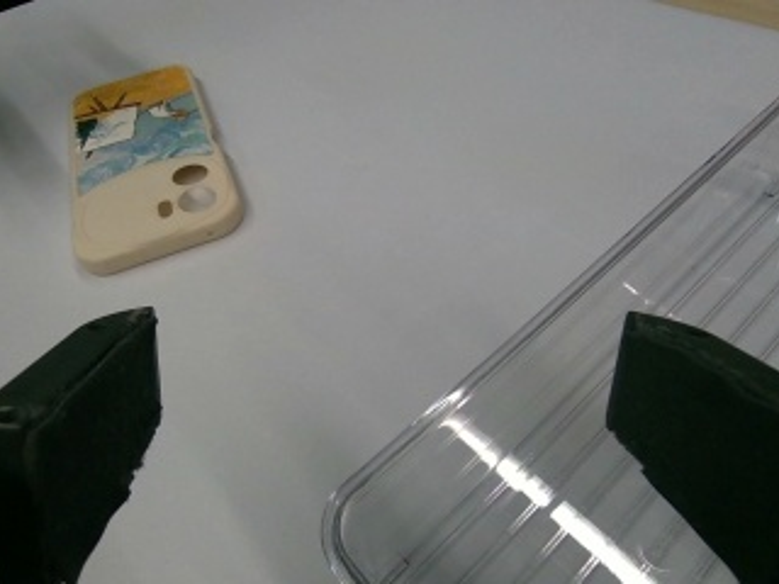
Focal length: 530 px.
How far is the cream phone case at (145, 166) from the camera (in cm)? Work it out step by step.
Real size ~ 7.5 cm
Opposite edges: (75, 190), (213, 144)
Size in the image = sqrt((213 - 75)**2 + (190 - 144)**2) = 145 px
Depth = focal length * real size / size in the image = 530 * 7.5 / 145 = 27.4 cm
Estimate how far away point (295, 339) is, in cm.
20.3
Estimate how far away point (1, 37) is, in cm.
41.9
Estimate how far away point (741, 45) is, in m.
0.278
